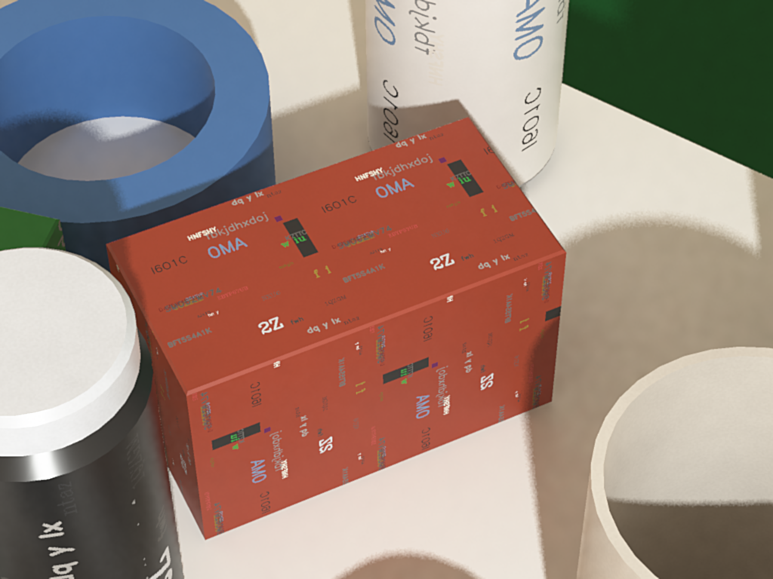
Query: For pixel (1,289) and pixel (331,480), whose distance to the camera is larger?
Result: Pixel (331,480)
Query: Estimate the camera's range to the box located at (343,321).
Result: 570 millimetres
Query: Give the depth of pixel (379,409) relative to the camera.
Result: 601 millimetres
Query: What's the depth of pixel (726,468) in this frame?
Result: 550 millimetres
